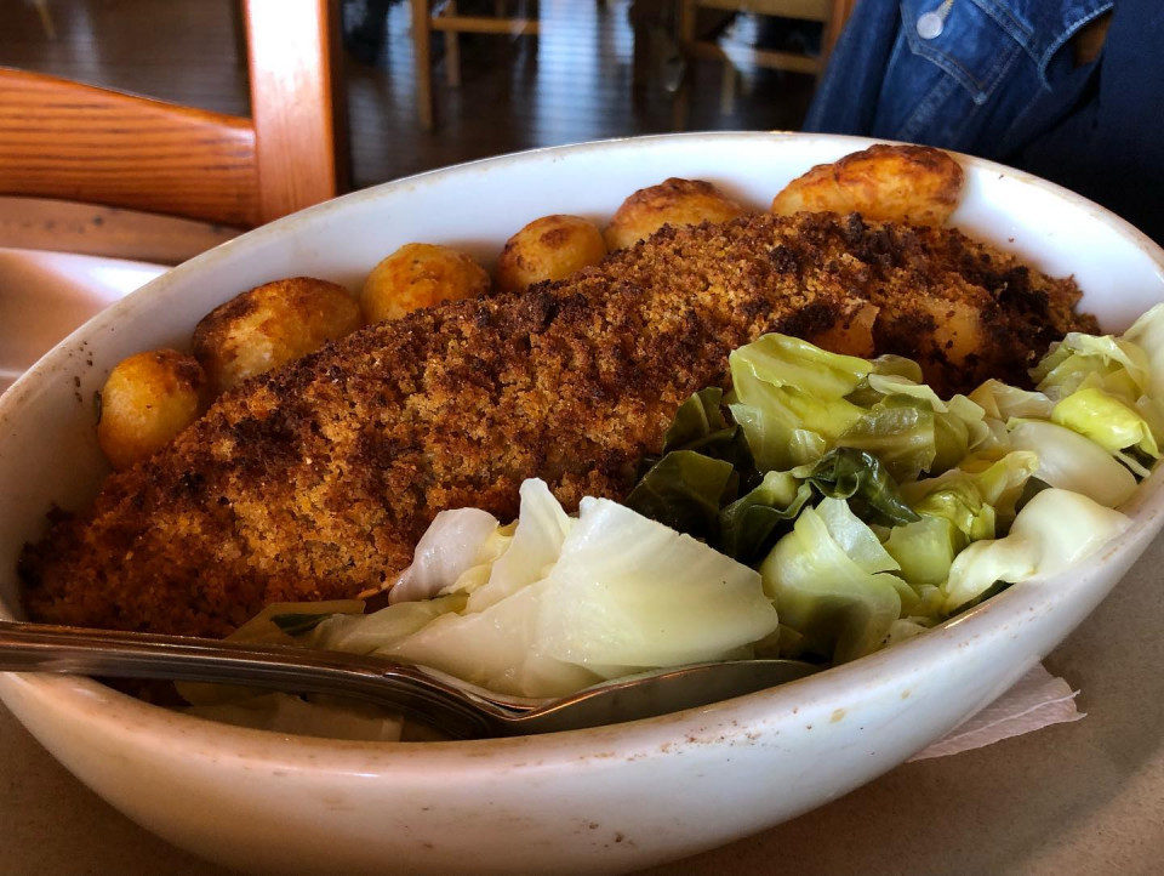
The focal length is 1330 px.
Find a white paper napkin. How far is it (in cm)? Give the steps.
Position in the image: (1013, 715)
Endpoints: (911, 760), (1077, 690)
Apparent size = sqrt((1077 - 911)^2 + (760 - 690)^2) = 180 px
True size: about 3.9 cm
Distance from the camera = focal length * true size / apparent size = 1330 * 3.9 / 180 = 28.8 cm
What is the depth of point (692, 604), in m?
0.248
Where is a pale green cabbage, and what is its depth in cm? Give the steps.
Position in the image: (572, 606)
Endpoints: (311, 638), (758, 584)
Apparent size = sqrt((758 - 311)^2 + (638 - 584)^2) = 450 px
True size: about 8.6 cm
Distance from the camera = focal length * true size / apparent size = 1330 * 8.6 / 450 = 25.4 cm
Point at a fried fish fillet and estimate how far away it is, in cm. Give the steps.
Position in the image: (502, 410)
Endpoints: (22, 570), (1070, 286)
Apparent size = sqrt((1070 - 22)^2 + (570 - 286)^2) = 1086 px
True size: about 24.5 cm
Distance from the camera = focal length * true size / apparent size = 1330 * 24.5 / 1086 = 30.0 cm
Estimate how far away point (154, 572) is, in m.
0.282
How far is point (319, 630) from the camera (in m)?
0.272
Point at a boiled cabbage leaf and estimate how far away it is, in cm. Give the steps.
Position in the image: (1033, 544)
Endpoints: (946, 587), (1118, 512)
Apparent size = sqrt((1118 - 946)^2 + (587 - 512)^2) = 188 px
True size: about 3.6 cm
Distance from the camera = focal length * true size / apparent size = 1330 * 3.6 / 188 = 25.5 cm
